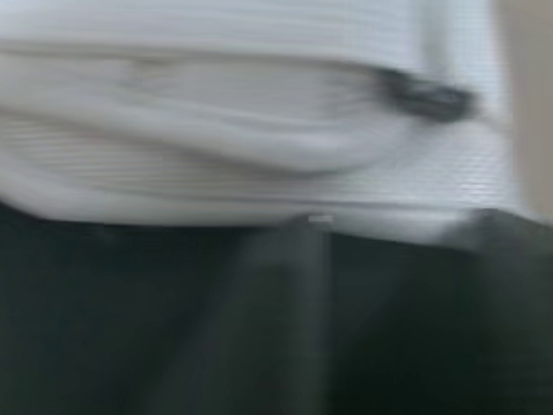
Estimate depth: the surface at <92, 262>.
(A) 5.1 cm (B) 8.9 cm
(B)

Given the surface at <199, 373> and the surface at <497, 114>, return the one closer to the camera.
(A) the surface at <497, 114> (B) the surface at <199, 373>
(B)

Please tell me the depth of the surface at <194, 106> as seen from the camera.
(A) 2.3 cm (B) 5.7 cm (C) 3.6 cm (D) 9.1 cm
(D)

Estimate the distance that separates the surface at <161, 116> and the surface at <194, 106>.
0.4 cm.

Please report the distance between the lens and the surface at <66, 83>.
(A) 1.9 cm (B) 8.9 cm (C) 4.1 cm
(B)

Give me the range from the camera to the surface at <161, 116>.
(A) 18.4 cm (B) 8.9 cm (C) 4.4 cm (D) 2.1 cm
(B)

